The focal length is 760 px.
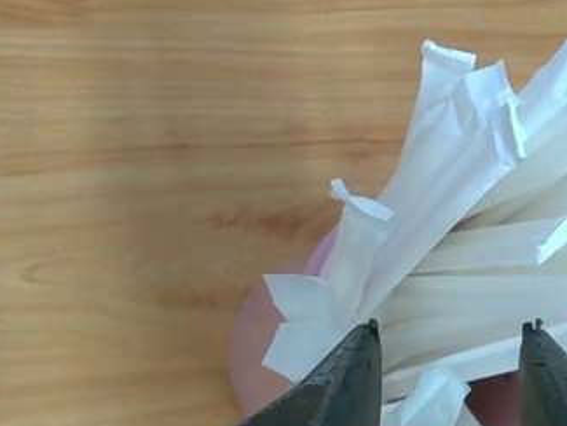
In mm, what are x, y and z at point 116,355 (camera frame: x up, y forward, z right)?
(-65, 363, -73)

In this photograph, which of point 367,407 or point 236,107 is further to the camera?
point 236,107

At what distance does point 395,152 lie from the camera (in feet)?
1.362

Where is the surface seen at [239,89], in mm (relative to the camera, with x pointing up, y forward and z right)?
(63, 405, -20)

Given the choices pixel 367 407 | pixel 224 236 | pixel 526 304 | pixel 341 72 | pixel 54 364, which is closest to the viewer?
pixel 367 407

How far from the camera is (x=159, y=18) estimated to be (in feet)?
1.326

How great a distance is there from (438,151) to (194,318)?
21.1 centimetres

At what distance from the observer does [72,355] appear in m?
0.359

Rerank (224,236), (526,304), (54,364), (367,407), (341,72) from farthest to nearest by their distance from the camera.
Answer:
(341,72) → (224,236) → (54,364) → (526,304) → (367,407)

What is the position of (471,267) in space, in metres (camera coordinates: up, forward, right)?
(-0.014, 0.189, 0.048)

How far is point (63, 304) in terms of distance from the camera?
363mm

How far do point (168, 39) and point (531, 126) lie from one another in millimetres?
250

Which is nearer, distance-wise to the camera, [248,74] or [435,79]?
[435,79]

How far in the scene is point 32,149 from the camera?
1.235ft

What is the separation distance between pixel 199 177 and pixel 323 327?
0.229 metres

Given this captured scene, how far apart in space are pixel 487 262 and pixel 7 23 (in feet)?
0.934

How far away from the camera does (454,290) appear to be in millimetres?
192

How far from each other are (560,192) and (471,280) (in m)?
0.033

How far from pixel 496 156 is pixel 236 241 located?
0.230m

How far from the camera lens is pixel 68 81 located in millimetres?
387

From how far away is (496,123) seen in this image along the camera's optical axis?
6.65 inches

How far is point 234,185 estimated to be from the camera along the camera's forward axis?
0.392 meters

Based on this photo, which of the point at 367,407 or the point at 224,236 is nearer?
the point at 367,407
